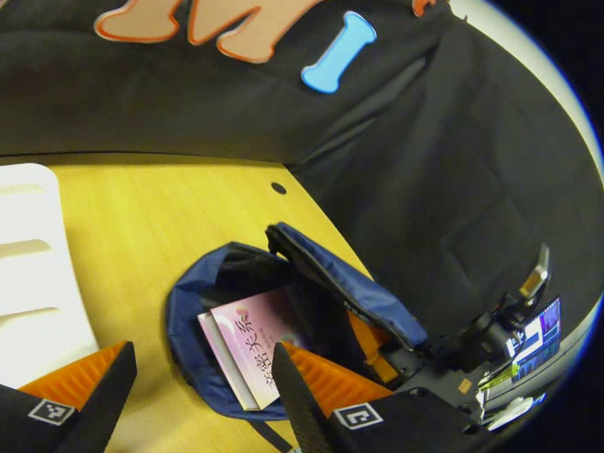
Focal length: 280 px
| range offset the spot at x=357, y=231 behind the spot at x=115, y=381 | 108.6 cm. |
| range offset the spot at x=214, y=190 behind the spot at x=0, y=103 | 45.4 cm. |
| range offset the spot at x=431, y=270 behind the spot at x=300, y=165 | 15.5 cm. |
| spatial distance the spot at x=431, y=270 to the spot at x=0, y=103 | 145.4 cm. |
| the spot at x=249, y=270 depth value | 40.9 cm. |
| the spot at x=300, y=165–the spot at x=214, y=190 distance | 45.9 cm. |
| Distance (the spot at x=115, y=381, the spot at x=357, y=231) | 113.7 cm. |
